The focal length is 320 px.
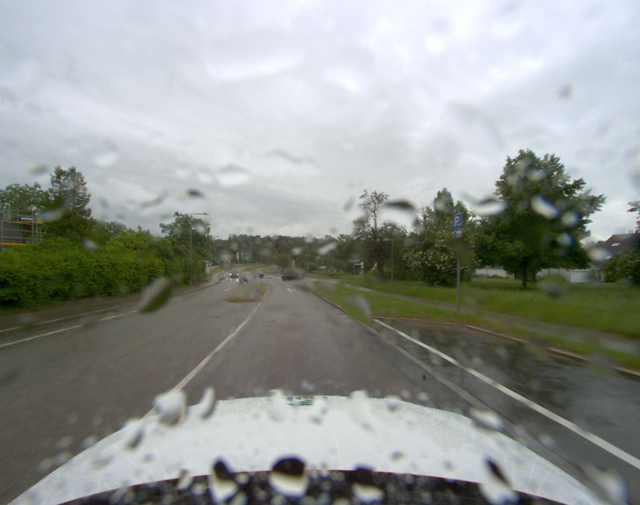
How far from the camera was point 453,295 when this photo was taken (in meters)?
16.6

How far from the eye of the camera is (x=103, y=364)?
5.50 metres

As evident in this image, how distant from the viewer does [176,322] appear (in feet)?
35.6

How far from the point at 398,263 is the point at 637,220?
15425 mm

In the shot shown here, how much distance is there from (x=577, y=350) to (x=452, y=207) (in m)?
29.7

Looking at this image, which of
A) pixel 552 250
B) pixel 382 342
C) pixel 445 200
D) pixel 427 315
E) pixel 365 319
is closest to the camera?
pixel 382 342

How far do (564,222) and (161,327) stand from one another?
22.8 meters

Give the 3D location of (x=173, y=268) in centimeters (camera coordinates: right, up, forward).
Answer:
(-1375, -154, 2929)

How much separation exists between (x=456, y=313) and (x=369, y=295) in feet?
25.1

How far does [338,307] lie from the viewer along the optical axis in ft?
47.0

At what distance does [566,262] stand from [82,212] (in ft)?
93.9

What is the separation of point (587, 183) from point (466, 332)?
61.3 ft

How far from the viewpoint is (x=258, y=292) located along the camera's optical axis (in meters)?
24.3

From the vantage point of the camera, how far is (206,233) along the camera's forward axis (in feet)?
221

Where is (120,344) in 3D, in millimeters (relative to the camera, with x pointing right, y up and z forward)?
(-4729, -2146, 7196)

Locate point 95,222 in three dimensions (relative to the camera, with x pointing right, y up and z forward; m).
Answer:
(-13.70, 1.82, 18.90)

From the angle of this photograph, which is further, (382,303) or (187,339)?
(382,303)

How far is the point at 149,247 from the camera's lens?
91.6 ft

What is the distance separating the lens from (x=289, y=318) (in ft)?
36.7

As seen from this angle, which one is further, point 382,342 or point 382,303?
point 382,303

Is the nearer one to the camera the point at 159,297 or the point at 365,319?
the point at 365,319

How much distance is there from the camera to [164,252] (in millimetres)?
28694

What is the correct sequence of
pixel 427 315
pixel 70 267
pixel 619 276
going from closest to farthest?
pixel 427 315, pixel 70 267, pixel 619 276
